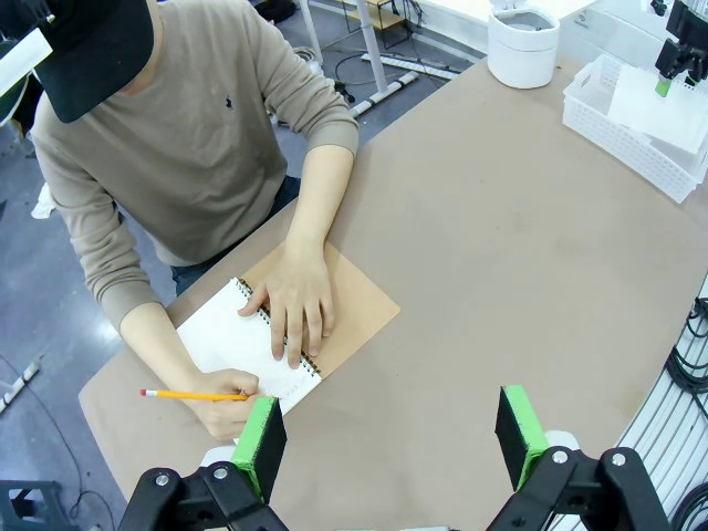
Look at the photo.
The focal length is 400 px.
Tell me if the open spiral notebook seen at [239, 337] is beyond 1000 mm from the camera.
nope
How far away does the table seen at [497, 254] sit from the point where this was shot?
539 mm
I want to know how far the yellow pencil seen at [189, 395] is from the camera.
414 mm
